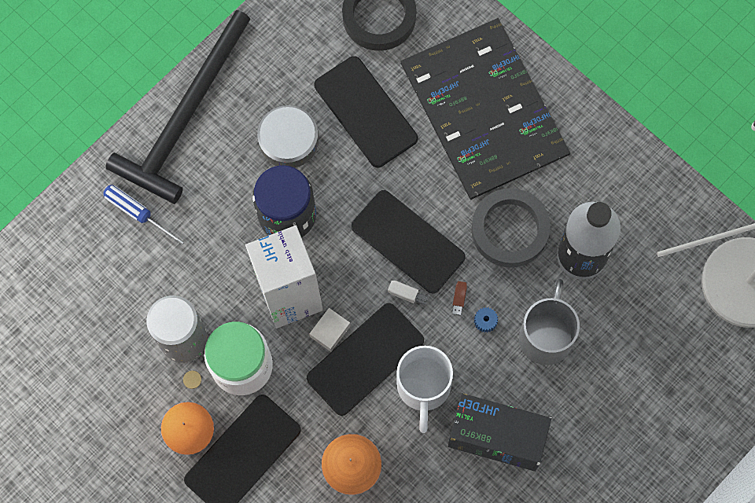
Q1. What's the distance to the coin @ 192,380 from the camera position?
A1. 2.11 m

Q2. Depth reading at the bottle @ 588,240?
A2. 2.00 m

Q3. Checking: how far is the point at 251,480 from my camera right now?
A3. 2.07 m

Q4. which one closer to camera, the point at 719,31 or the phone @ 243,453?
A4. the phone @ 243,453

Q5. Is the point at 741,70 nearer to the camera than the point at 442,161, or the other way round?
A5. the point at 442,161

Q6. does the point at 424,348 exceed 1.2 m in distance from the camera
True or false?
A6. true

